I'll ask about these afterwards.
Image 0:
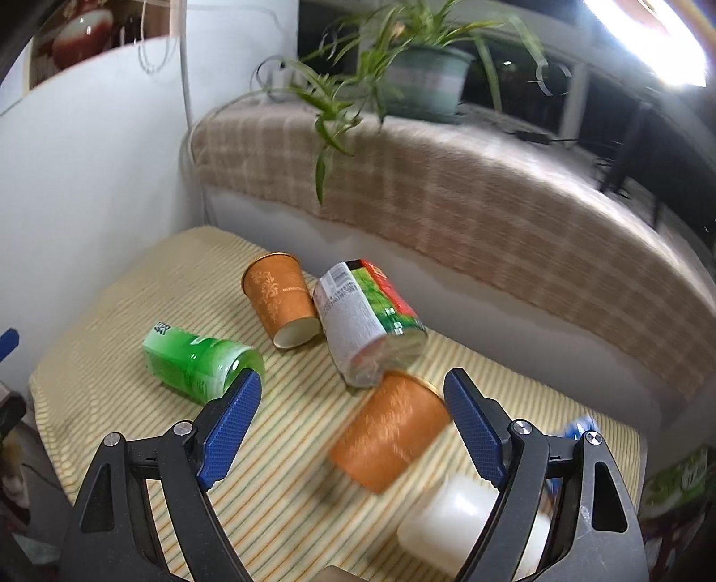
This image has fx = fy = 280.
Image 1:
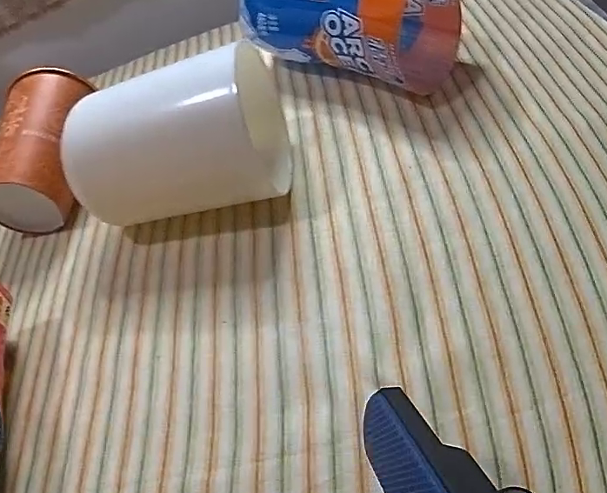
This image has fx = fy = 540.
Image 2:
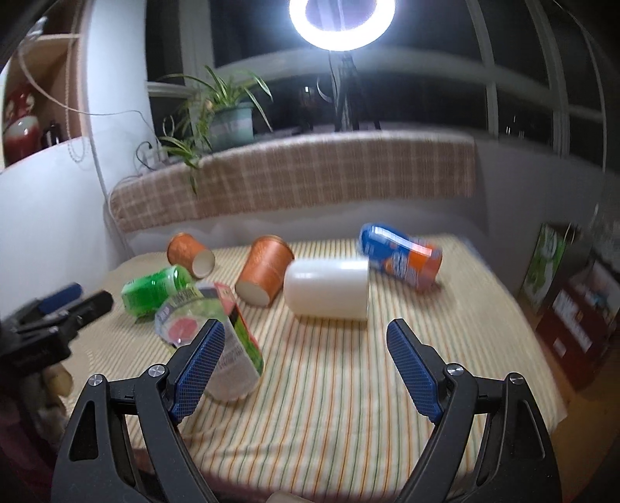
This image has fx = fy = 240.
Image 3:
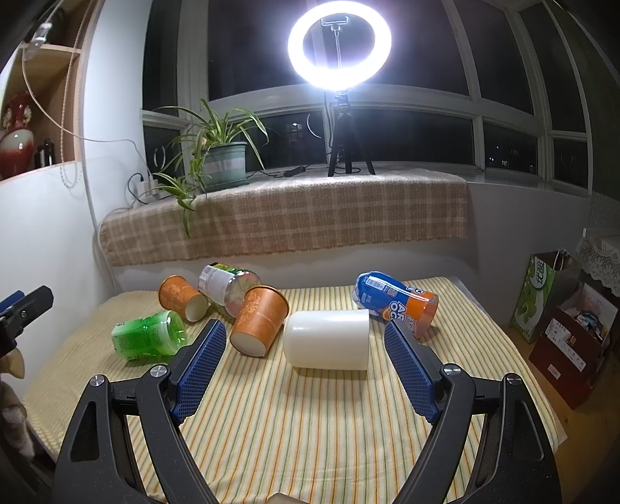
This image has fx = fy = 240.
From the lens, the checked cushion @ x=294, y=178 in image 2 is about 44.8 cm away.
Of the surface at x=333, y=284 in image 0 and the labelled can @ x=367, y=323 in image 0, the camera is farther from the surface at x=333, y=284 in image 0.
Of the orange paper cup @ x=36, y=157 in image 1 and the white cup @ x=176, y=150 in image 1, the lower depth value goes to the white cup.
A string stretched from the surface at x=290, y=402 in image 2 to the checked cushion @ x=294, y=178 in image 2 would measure 38.5 cm.
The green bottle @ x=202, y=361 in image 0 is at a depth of 19.5 cm.
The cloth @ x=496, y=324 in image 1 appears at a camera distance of 18.8 cm.
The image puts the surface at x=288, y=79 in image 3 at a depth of 96.0 cm.
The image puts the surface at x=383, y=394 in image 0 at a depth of 19.4 cm.
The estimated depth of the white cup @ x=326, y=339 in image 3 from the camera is 24.2 cm.
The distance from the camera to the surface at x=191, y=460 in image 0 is 5.9 cm.
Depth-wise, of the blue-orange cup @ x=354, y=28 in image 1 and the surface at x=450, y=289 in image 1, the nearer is the surface at x=450, y=289 in image 1.
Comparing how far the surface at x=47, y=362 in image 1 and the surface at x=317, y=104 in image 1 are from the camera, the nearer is the surface at x=47, y=362 in image 1.
